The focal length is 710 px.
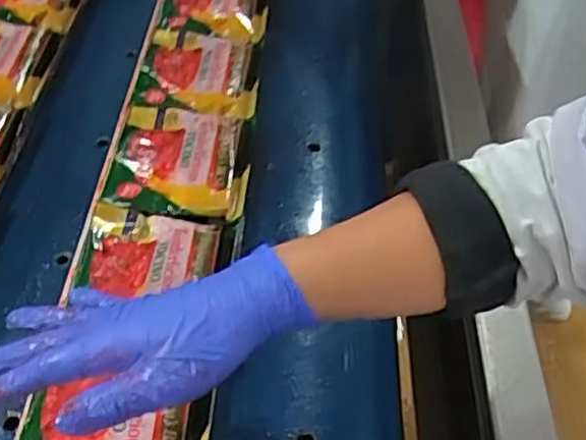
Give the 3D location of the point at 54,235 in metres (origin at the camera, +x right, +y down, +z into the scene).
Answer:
(-0.227, 0.015, 0.667)

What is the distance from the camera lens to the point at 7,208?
0.69m

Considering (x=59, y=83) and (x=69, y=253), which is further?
(x=59, y=83)

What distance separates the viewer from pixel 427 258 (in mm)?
384

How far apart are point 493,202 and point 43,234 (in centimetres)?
44.8

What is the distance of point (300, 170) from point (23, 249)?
0.935 feet

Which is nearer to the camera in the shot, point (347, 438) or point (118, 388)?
point (118, 388)

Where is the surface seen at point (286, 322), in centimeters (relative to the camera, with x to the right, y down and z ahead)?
(-0.4, 5.4, 37.4)

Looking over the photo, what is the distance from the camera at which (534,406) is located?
0.51 metres

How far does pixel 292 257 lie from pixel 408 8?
2.898 ft

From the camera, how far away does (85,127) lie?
794mm

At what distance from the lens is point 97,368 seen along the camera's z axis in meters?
0.36

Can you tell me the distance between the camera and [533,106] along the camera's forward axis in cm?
107.9

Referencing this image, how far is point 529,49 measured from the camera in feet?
3.32

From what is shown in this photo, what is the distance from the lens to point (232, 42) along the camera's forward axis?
844 mm

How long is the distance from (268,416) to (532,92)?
72.8 cm

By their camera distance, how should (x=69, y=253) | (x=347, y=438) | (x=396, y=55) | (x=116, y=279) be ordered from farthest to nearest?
(x=396, y=55) → (x=69, y=253) → (x=116, y=279) → (x=347, y=438)

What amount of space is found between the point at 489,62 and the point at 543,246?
0.72 metres

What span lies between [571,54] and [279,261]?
80.8 centimetres

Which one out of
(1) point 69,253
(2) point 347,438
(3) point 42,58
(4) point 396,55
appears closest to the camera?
(2) point 347,438

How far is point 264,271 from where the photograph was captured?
0.37 metres

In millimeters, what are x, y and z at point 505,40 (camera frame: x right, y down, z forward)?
(307, -260, 1036)

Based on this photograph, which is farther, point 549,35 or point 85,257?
point 549,35
